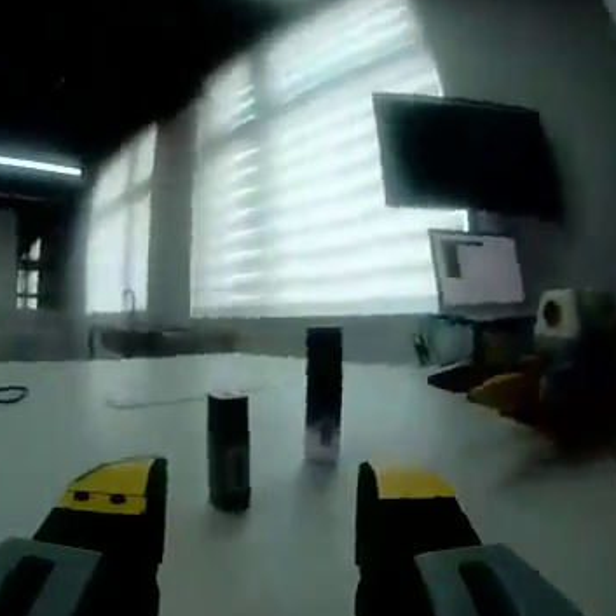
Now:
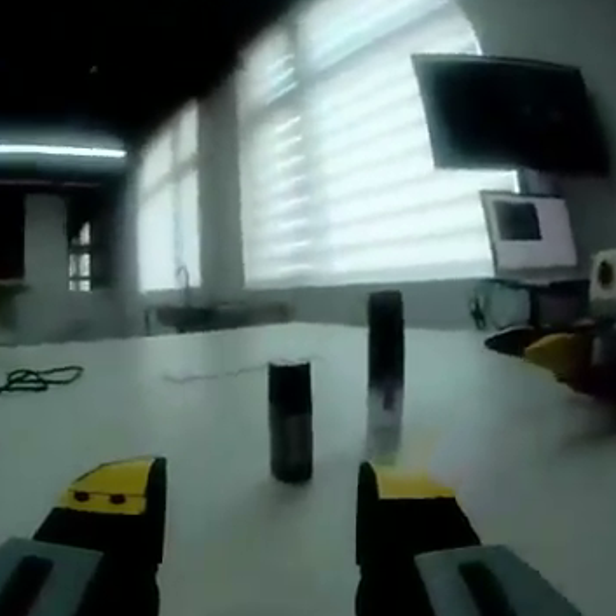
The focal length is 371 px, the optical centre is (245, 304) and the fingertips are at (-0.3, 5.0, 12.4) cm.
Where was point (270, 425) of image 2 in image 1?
[209, 455]
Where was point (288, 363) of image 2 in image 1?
[227, 396]
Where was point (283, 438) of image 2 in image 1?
[221, 469]
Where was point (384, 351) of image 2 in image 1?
[322, 388]
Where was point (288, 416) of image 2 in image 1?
[226, 447]
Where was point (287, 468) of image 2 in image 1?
[225, 497]
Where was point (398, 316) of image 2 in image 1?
[337, 353]
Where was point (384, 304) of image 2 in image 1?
[323, 340]
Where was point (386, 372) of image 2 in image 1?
[324, 409]
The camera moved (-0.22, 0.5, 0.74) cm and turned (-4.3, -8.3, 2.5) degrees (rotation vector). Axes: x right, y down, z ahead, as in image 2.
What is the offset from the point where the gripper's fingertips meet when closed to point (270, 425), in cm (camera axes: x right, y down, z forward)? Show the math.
In image 1: (209, 455)
Lens distortion: small
Corrected for the turn = (209, 455) rotated by (4.3, 8.3, -2.5) degrees = (269, 423)
Parallax in y = 423 - 425 = -2 px, too small to triangulate
Estimated depth ≈ 23.4 cm
Right of the camera ≈ 1.7 cm
Down from the camera ≈ 7.9 cm
From the fingertips = (right, down, depth) - fingertips = (1.7, 7.9, 23.4) - (-0.3, 5.0, 12.4) = (2.0, 2.9, 11.0) cm
Would closing now pinch that exact spot? no
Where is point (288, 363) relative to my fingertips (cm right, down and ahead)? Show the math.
In image 1: (227, 396)
Lens distortion: small
Corrected for the turn = (227, 396) rotated by (4.3, 8.3, -2.5) degrees = (284, 367)
Parallax in x = 284 - 288 = -4 px, too small to triangulate
Estimated depth ≈ 22.3 cm
Right of the camera = (x - centre x) × depth / focal length = (288 - 245) × 22.3 / 371 = 2.6 cm
Down from the camera = (y - centre y) × depth / focal length = (363 - 304) × 22.3 / 371 = 3.5 cm
From the fingertips = (right, down, depth) - fingertips = (2.6, 3.5, 22.3) - (-0.3, 5.0, 12.4) = (2.9, -1.5, 9.9) cm
Would closing now pinch that exact spot? no
